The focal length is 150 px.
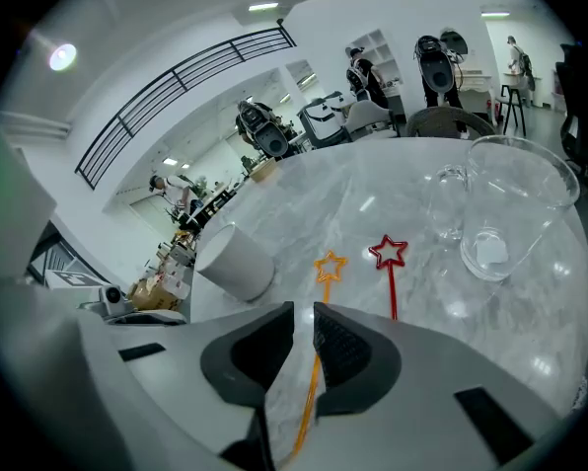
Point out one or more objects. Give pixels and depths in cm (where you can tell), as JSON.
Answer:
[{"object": "clear glass cup", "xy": [505, 213]}, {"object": "red star stick", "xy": [388, 256], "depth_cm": 14.8}]

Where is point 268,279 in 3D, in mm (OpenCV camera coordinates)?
(-38, 66, 217)

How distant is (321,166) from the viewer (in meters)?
0.439

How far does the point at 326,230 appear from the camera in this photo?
23.3 centimetres

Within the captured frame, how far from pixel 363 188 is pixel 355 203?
0.046 metres

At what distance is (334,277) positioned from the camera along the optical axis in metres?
0.170

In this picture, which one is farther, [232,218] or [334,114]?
[334,114]

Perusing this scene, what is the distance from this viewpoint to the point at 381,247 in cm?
16.0

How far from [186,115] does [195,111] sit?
0.219 meters

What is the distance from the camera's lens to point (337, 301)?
0.489ft

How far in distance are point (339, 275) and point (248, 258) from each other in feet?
0.387

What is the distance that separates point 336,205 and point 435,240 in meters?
0.167

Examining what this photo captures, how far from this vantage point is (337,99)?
2.693 m

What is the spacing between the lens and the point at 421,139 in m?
0.250

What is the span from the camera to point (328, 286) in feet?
0.549

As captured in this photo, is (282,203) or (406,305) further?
(282,203)

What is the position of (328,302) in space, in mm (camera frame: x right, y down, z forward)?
(37, 74, 154)

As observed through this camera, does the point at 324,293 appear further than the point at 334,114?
No
